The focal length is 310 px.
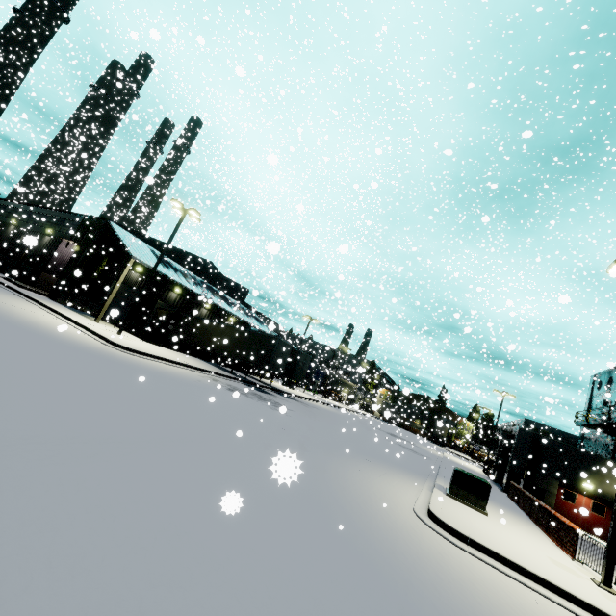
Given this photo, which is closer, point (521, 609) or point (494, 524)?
point (521, 609)

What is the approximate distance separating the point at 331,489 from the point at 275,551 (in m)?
4.10

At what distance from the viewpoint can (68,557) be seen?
2.91m

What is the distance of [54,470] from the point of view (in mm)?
4109

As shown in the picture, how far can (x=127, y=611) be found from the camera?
263 centimetres

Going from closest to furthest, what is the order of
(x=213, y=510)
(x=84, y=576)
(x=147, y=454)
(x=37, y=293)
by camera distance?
(x=84, y=576) → (x=213, y=510) → (x=147, y=454) → (x=37, y=293)

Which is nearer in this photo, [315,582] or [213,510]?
[315,582]

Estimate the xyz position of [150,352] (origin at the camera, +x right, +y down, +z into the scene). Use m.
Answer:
(-9.24, 2.63, 18.08)

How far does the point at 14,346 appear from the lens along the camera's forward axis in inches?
356

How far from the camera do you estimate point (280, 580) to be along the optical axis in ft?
12.4

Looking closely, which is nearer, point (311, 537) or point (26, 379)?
point (311, 537)

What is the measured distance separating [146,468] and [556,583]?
9.40m

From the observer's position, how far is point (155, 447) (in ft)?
20.2

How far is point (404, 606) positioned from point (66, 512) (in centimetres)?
457

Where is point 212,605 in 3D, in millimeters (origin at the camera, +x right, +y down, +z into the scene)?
(-944, 2936, 3035)

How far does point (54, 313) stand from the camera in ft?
63.0

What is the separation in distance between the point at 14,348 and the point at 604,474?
32.9 m

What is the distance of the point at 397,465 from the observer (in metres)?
16.6

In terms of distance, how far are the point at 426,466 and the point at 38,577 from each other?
2331cm

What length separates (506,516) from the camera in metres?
13.3

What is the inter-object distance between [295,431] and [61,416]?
977 centimetres

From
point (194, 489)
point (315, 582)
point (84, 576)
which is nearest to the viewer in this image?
point (84, 576)

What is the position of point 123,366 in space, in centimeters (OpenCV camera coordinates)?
(-752, 238, 1257)
